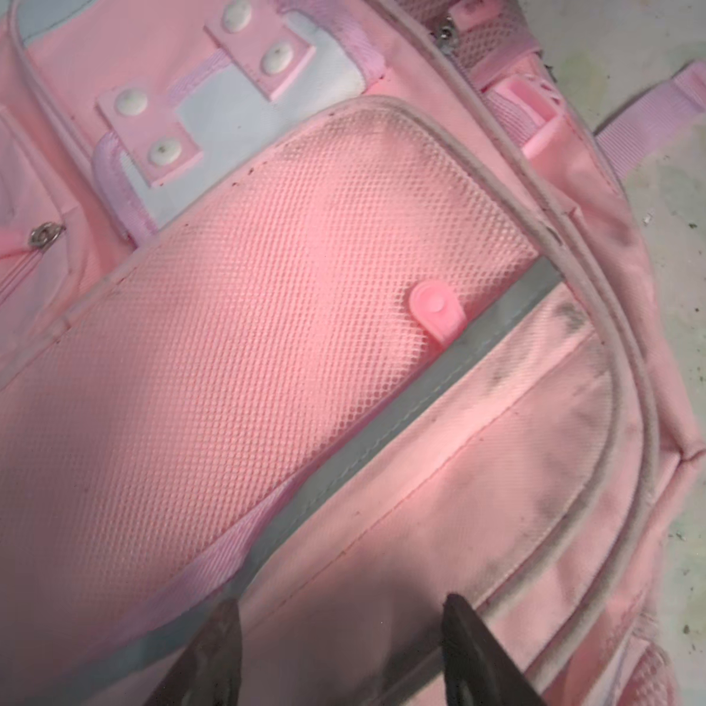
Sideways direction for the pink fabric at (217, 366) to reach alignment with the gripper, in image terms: right.
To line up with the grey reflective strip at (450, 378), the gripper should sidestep right.
